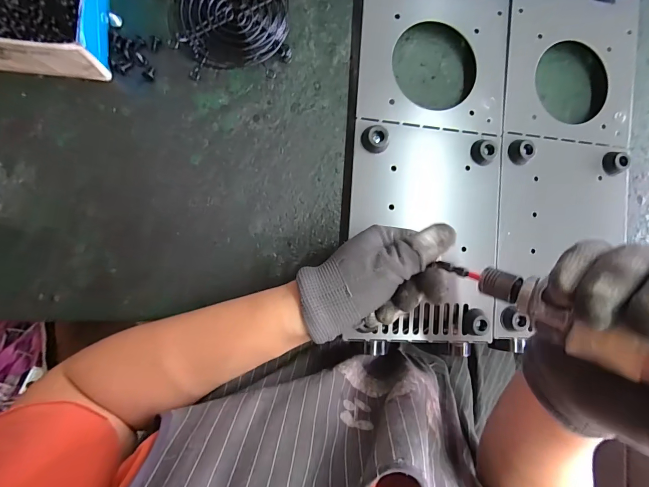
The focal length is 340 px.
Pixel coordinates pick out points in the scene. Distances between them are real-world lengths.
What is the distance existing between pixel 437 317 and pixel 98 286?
0.991ft

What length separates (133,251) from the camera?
0.313 metres

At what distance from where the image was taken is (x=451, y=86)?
0.338 meters

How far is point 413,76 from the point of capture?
1.104 feet

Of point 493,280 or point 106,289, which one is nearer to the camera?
point 493,280

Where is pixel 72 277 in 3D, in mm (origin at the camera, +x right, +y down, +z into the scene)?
(-210, 28, 309)

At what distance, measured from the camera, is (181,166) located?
316 millimetres

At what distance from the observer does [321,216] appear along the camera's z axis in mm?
328

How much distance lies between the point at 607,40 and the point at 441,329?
35.2 centimetres

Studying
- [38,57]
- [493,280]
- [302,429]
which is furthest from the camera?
[38,57]

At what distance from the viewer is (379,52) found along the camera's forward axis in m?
0.315

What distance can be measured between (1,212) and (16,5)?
161mm

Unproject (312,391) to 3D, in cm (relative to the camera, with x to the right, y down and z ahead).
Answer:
(-0.8, 11.8, 27.8)

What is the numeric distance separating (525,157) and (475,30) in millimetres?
136

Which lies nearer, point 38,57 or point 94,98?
point 38,57

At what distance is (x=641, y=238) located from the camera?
354mm

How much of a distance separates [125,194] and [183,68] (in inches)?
4.88

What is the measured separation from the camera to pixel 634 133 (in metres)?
0.357

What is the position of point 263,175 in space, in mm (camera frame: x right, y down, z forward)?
(-55, -63, 323)

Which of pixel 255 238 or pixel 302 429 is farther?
pixel 255 238

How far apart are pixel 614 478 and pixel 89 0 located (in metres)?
0.744

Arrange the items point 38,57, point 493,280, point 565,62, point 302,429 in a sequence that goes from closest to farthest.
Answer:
1. point 493,280
2. point 302,429
3. point 38,57
4. point 565,62

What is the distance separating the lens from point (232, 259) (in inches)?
12.51
